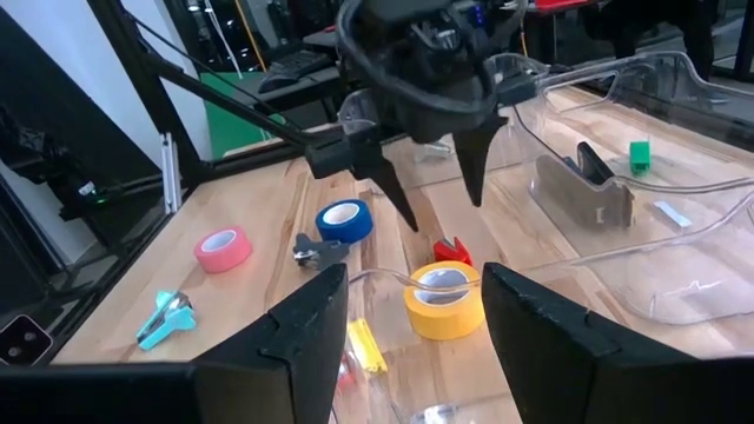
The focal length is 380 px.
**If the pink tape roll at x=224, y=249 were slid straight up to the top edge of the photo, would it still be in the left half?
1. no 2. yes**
2

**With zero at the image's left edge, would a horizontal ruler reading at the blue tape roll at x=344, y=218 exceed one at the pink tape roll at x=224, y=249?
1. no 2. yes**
2

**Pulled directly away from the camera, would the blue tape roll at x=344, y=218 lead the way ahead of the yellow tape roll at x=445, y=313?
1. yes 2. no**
1

